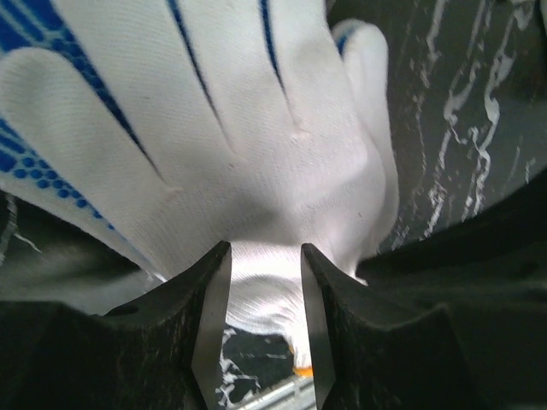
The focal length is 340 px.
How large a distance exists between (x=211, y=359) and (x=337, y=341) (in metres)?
0.046

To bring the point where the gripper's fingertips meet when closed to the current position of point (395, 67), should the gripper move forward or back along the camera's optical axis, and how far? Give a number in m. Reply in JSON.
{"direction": "forward", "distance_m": 0.021}

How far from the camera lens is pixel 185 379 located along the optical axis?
7.1 cm

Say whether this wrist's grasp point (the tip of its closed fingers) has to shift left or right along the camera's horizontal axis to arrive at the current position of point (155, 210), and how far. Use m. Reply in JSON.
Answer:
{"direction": "left", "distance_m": 0.041}

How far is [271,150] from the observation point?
0.432 ft

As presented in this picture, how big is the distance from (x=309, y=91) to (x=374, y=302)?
0.085m

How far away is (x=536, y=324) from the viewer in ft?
0.107

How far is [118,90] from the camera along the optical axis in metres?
0.109

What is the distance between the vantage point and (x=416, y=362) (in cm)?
4.1

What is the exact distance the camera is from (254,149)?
0.130m

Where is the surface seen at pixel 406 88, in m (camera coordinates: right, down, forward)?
(0.075, -0.065, 0.180)

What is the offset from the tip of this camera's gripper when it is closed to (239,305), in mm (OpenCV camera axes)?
(-12, 26, 5)

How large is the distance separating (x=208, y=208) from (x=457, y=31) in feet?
0.552

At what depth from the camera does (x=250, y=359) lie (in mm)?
206

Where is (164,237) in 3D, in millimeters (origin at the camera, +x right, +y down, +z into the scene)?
(-40, 12, 130)

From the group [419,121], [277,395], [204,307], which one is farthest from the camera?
[277,395]

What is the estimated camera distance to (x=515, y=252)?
0.396ft

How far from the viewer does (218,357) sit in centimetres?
11.4

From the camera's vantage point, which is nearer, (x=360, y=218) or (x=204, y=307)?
(x=204, y=307)

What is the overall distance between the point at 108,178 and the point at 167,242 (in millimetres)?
32

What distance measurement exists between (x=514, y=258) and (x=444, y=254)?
3.1 centimetres

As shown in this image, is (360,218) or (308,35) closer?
(308,35)

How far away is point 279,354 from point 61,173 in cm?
17.0

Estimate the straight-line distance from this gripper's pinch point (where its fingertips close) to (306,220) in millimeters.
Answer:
24

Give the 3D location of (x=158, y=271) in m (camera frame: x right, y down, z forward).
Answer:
(-0.044, 0.026, 0.135)

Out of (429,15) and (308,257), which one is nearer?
(308,257)

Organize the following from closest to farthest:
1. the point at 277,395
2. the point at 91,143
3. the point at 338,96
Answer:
the point at 91,143
the point at 338,96
the point at 277,395
